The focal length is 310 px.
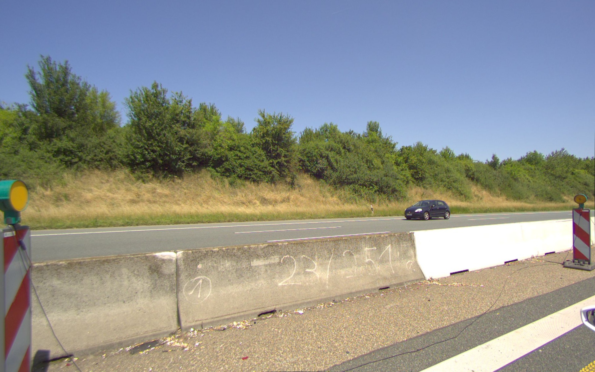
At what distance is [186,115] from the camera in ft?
90.5

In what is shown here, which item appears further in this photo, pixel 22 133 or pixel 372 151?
pixel 372 151

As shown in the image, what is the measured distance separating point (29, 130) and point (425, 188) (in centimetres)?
4088

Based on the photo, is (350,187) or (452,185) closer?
(350,187)

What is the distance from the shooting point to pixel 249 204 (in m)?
25.6

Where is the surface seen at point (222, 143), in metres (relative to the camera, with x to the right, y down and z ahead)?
(-7.17, -4.06, 28.46)

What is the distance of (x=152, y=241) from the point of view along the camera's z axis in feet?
33.4

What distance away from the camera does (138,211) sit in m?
18.3

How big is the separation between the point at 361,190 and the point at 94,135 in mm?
25976

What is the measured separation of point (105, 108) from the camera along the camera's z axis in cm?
2668

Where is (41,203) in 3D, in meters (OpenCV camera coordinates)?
(-15.74, 0.90, 18.57)

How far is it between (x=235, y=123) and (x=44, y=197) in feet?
73.1

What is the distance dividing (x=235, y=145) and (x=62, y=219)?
15676 mm

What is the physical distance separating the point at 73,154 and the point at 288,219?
16801mm

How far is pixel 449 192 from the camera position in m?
42.5

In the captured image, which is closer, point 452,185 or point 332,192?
point 332,192

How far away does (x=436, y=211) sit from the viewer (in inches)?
899

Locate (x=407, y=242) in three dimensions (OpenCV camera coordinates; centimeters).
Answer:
(188, 91, 531)

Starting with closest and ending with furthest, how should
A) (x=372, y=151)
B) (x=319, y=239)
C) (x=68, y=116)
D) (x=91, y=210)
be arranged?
(x=319, y=239) < (x=91, y=210) < (x=68, y=116) < (x=372, y=151)

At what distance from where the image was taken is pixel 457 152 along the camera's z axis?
63.9 meters

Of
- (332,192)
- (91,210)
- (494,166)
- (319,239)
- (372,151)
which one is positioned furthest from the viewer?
(494,166)

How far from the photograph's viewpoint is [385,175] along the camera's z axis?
34457 millimetres

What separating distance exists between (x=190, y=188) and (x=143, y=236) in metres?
13.9
